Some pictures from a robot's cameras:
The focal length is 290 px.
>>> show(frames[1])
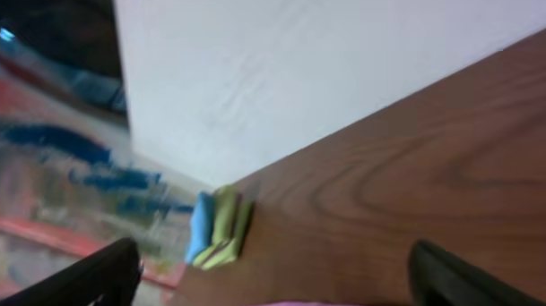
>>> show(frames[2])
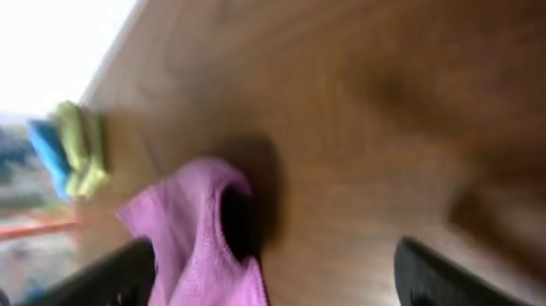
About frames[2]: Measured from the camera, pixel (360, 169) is 130 mm away.
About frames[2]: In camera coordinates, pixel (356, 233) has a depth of 132 mm.
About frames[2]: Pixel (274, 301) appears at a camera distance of 178 mm.
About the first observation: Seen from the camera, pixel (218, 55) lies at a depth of 452 mm.
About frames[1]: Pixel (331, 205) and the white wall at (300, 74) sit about 179 mm from each other.
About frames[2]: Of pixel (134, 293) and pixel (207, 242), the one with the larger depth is pixel (207, 242).
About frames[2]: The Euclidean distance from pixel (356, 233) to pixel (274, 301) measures 80 mm.
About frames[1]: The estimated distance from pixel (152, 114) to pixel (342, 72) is 607 mm.
